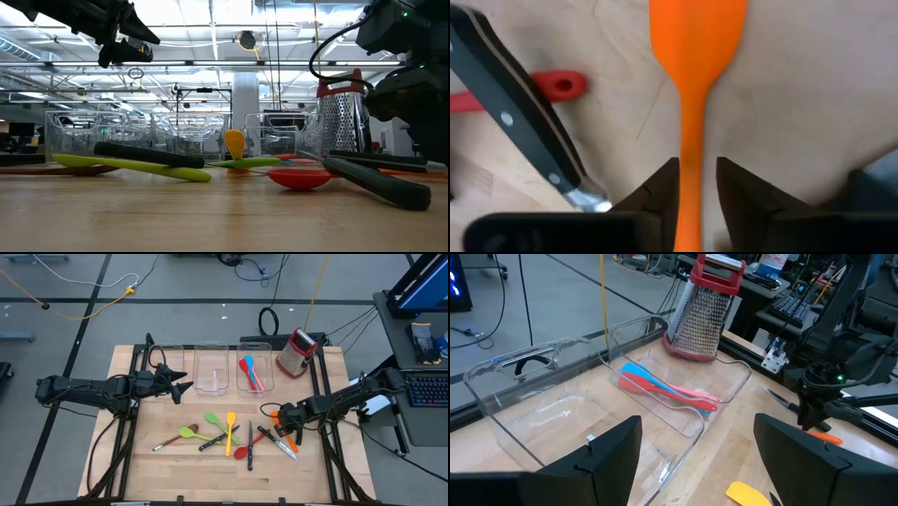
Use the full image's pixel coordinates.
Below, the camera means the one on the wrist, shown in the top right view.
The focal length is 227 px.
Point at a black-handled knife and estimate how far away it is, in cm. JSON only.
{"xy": [520, 120], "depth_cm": 10.3}
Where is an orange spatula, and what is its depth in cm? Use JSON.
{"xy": [695, 63], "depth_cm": 9.4}
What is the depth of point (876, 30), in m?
0.079
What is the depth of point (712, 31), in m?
0.088
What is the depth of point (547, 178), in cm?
11.5
